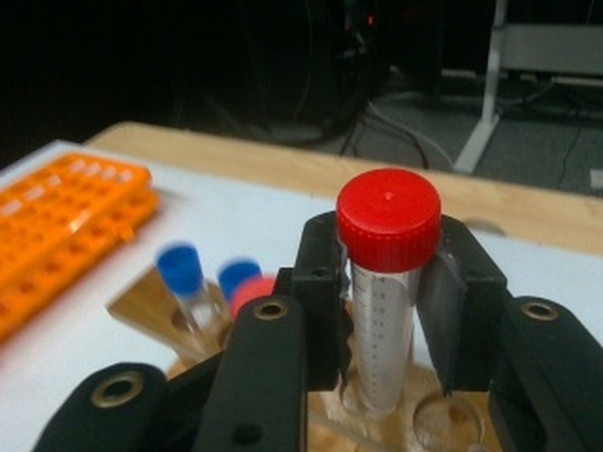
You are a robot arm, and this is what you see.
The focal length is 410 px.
[request] Determine whether the red-capped tube at (389, 283) is positioned at a distance of less than 5 inches from the camera.
Options: No | Yes
[reply] Yes
[request] Determine whether the spot at (334, 121) is positioned at a distance of less than 87 inches from the camera.
Options: Yes | No
[reply] Yes
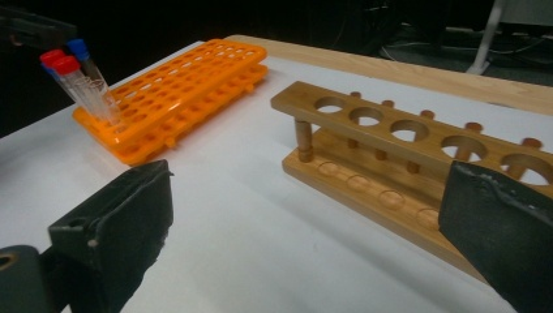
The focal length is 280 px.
[request] Determine whether the wooden rack at (391, 140) is positioned at a distance of less than 3 inches from the camera.
Options: No | Yes
[reply] No
[request] Determine whether the spot at (277, 194) is positioned at a distance of less than 20 inches from the camera.
Options: No | Yes
[reply] Yes
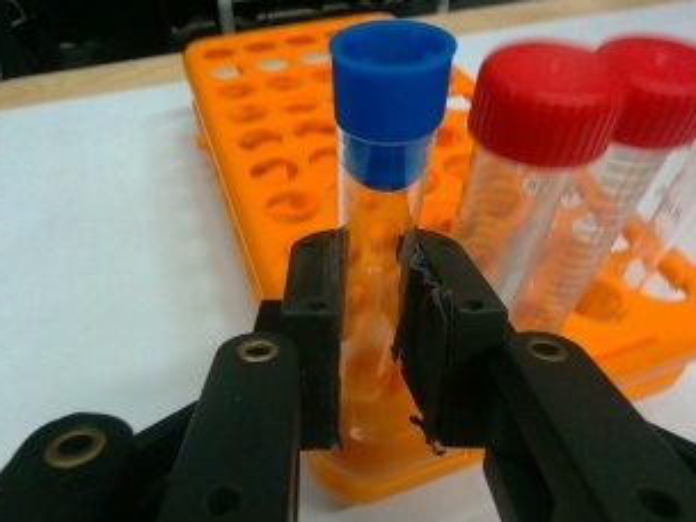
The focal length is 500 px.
[request] Determine whether the spot at (388, 42) is positioned at a distance of less than 3 inches from the camera.
Options: No | Yes
[reply] Yes
[request] Determine whether the spot at (273, 243) is positioned at a distance of less than 10 inches from the camera.
Options: No | Yes
[reply] Yes
